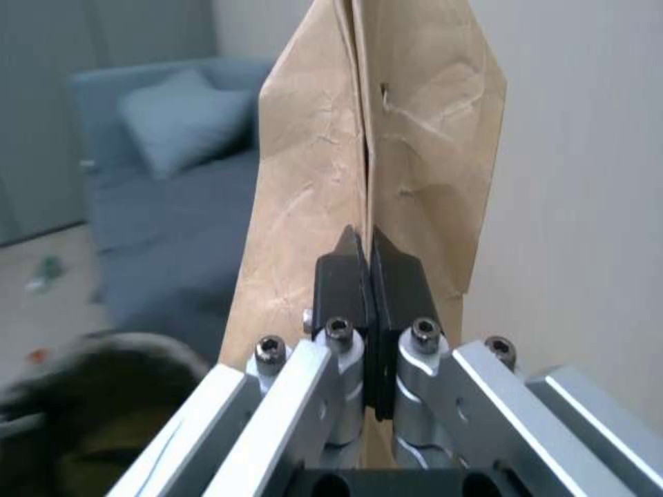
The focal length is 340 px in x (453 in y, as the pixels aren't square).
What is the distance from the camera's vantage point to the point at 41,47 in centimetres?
147.8

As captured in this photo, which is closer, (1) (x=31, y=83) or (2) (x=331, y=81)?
(2) (x=331, y=81)

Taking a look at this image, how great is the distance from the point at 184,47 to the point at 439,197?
197.7 centimetres

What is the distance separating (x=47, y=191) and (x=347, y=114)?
2.05 meters

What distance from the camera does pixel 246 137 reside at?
4.573 ft

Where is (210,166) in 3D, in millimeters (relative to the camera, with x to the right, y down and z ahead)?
(-483, -246, 1341)

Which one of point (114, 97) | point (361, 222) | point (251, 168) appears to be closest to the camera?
point (361, 222)

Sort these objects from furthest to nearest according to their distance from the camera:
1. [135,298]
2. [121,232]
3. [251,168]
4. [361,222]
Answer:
[251,168], [121,232], [135,298], [361,222]

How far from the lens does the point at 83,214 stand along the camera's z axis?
1.74 metres

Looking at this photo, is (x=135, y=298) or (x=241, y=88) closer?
(x=135, y=298)

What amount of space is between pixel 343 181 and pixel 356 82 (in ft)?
0.11

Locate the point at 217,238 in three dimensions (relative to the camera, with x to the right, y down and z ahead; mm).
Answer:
(-298, -20, 877)

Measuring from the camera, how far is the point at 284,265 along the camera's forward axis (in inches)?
6.35

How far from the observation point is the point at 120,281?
2.439 ft

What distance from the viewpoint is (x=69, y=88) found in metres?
1.57

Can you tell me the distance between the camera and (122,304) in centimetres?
68.4

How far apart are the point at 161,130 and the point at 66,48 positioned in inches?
26.15

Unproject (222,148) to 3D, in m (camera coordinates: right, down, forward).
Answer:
(-0.436, -0.302, 1.348)

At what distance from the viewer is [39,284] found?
56.13 inches

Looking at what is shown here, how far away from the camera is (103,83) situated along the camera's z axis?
5.085 ft

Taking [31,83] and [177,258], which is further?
[31,83]

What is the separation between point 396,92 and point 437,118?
0.02 meters

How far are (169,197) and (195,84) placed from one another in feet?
2.29
